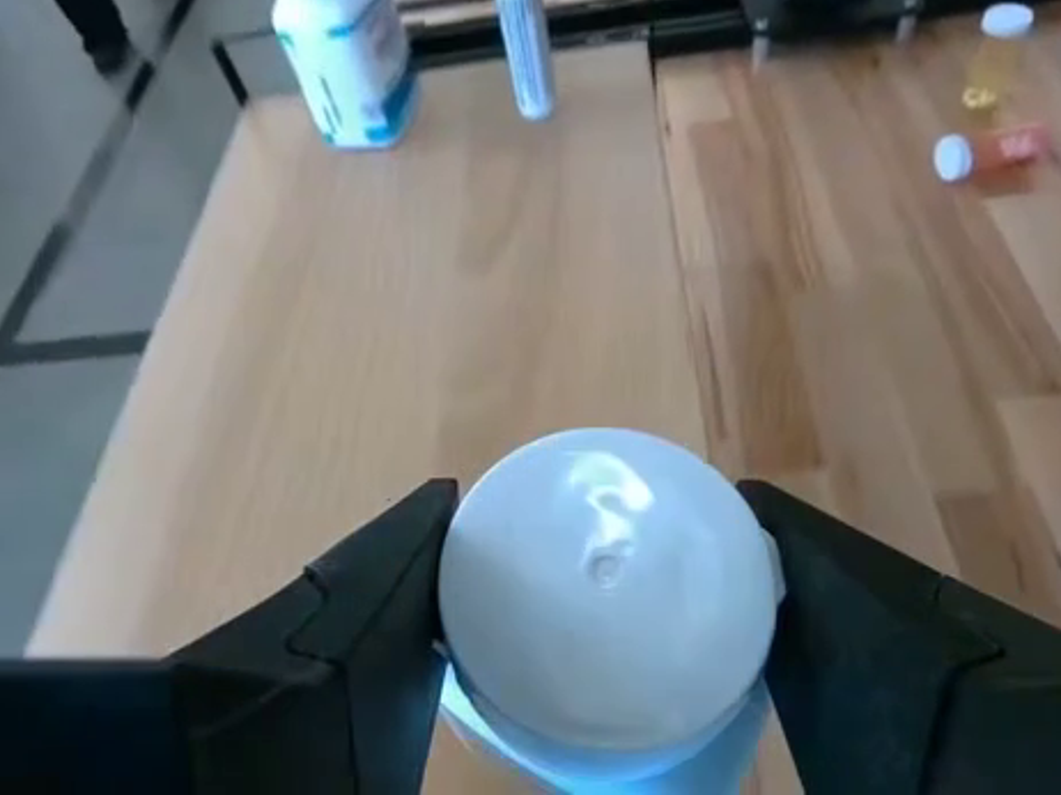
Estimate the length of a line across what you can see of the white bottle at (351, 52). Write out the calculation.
Physical size ≈ 4.9 cm
Endpoints: (292, 64), (407, 42)
Size in pixels = √((407 - 292)² + (64 - 42)²) = 117 px
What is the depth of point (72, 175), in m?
2.281
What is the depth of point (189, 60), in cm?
261.1
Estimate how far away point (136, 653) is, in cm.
20.1
